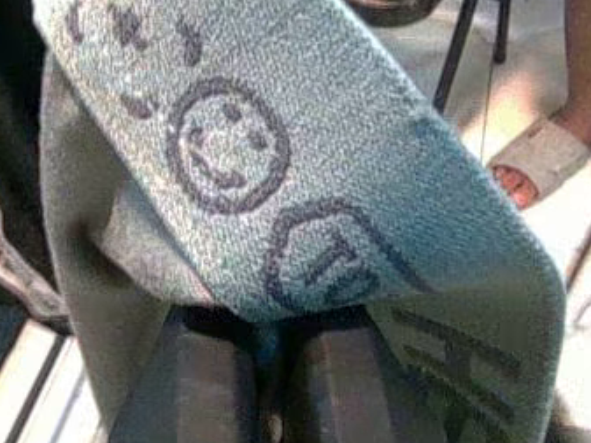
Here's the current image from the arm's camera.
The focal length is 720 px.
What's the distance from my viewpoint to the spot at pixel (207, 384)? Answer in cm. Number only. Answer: 7.3
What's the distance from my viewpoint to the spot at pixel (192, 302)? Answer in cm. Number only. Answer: 8.0
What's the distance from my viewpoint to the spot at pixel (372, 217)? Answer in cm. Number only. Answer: 7.0
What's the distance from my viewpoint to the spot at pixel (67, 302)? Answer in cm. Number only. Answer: 9.8
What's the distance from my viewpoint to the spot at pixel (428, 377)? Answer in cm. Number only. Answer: 9.4
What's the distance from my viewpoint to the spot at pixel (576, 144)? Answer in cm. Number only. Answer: 117.5
